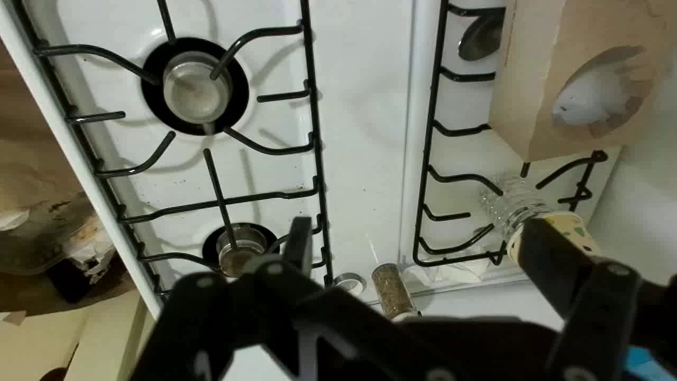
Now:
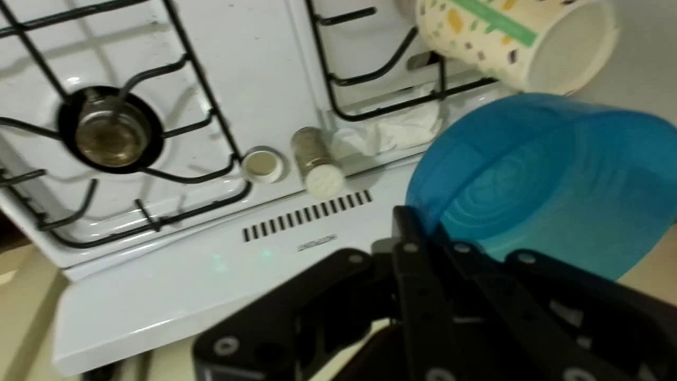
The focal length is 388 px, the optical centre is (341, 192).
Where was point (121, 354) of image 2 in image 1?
out of view
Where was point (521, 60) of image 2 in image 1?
hidden
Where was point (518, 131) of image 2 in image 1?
out of view
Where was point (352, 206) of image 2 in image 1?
hidden
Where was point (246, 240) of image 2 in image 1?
hidden
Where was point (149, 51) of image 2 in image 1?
[290, 204]
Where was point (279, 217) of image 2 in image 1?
hidden
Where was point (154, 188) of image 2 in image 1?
hidden
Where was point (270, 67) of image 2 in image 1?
[375, 226]
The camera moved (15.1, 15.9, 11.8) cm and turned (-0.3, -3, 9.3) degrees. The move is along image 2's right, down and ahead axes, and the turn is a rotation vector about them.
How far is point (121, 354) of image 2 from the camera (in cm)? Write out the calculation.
Same point in image 1: out of view, so can't triangulate
Depth ≈ 41.6 cm
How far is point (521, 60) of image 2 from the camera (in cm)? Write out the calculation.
Same point in image 1: hidden, so can't triangulate
Depth ≈ 22.2 cm
